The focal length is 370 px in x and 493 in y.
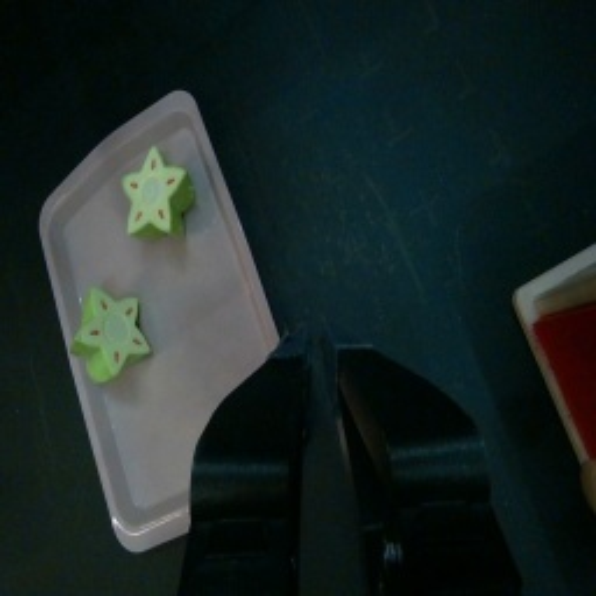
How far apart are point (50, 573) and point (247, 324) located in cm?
19.0

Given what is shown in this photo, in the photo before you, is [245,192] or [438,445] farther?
[245,192]

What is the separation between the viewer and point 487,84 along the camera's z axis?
0.228 metres

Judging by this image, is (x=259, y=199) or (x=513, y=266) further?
(x=259, y=199)

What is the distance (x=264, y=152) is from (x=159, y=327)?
0.117m

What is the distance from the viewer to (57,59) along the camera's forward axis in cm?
30.9

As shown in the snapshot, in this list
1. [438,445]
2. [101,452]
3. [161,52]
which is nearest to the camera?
[438,445]

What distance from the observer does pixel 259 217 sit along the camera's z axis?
0.249m

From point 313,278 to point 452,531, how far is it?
17.4 centimetres

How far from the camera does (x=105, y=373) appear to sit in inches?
9.31

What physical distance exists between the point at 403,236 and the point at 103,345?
0.199 metres

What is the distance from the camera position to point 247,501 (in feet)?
0.232

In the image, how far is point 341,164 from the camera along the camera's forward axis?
0.242m

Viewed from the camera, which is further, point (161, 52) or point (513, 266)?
point (161, 52)

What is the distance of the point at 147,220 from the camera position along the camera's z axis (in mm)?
237

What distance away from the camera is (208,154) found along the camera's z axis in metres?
0.256

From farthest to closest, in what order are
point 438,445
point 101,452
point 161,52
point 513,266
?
point 161,52
point 101,452
point 513,266
point 438,445

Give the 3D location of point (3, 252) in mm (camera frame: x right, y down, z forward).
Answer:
(-242, -27, 295)

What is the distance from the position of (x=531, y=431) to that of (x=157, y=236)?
0.827 ft

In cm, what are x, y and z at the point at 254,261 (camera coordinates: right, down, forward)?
(-3.0, -1.7, 24.6)

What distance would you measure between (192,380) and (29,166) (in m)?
0.204

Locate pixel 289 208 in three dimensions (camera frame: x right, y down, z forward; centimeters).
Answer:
(-0.7, -4.4, 24.5)

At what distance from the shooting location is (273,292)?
0.241 meters
